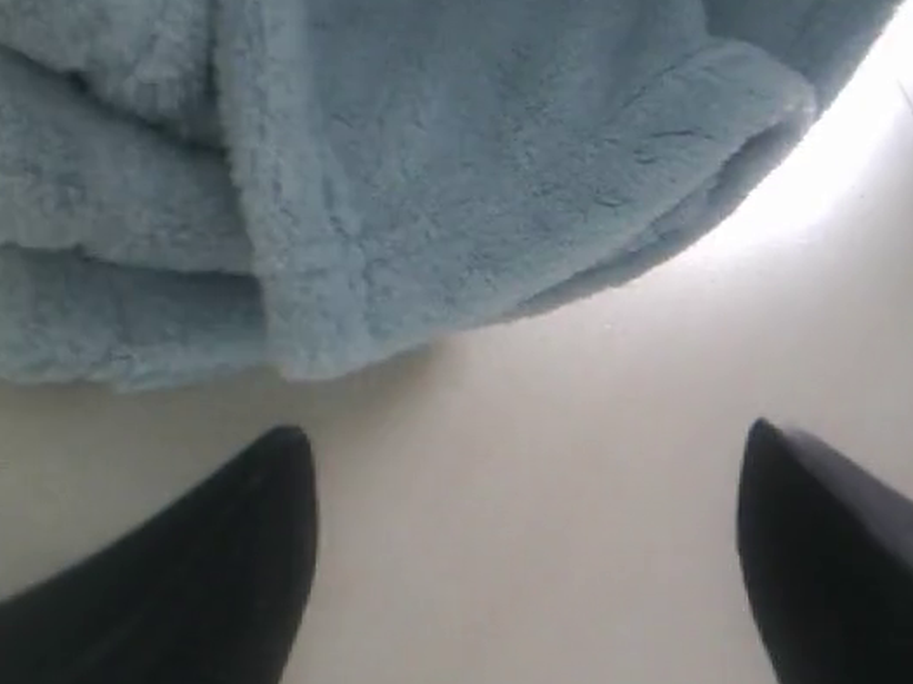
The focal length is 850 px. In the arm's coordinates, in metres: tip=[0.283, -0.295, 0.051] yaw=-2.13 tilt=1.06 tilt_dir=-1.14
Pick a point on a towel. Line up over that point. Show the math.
Towel: at (311, 146)
Where the gripper would land: (263, 579)
Offset right in the image ≈ -0.028 m (measured in the arm's xy plane; from this camera angle, the point appears right of the landing spot)
Offset up in the image ≈ 0.062 m
Image right, in the arm's axes = (cos(yaw), sin(yaw)) = (cos(-2.13), sin(-2.13)) = (-0.531, -0.848)
Image up, in the arm's axes = (-sin(yaw), cos(yaw)) = (0.848, -0.531)
Move = offset right × image right + offset up × image up = -0.028 × (-0.531, -0.848) + 0.062 × (0.848, -0.531) = (0.067, -0.009) m
Target = tip + move = (0.283, -0.295) + (0.067, -0.009) = (0.350, -0.304) m
Distance to move = √(0.067² + (-0.009)²) = 0.068 m
Lined up before the move (within 0.02 m)? 0.068 ≥ 0.02, so no
